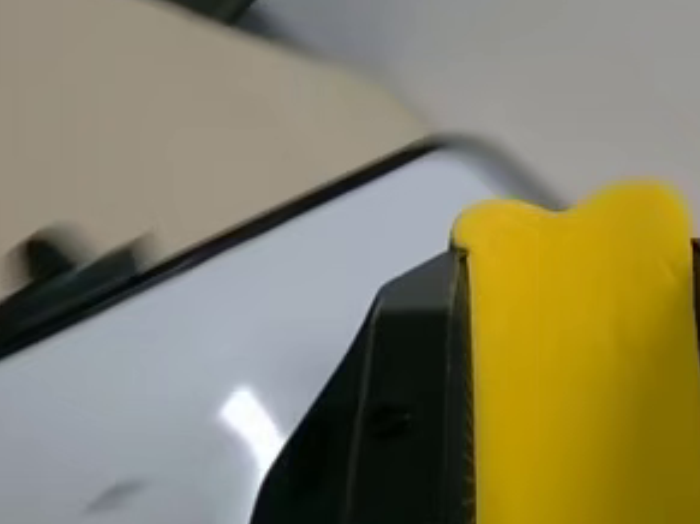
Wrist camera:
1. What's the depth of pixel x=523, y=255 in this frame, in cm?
Roughly 9.5 cm from the viewpoint.
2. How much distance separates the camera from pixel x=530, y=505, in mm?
I'd estimate 85 mm.
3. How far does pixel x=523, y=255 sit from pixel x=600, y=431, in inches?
Roughly 0.7 in in a straight line.
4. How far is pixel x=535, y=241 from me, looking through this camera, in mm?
It's about 95 mm away.
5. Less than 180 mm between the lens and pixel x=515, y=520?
Yes
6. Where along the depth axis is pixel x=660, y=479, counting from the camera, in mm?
Somewhere near 84 mm.
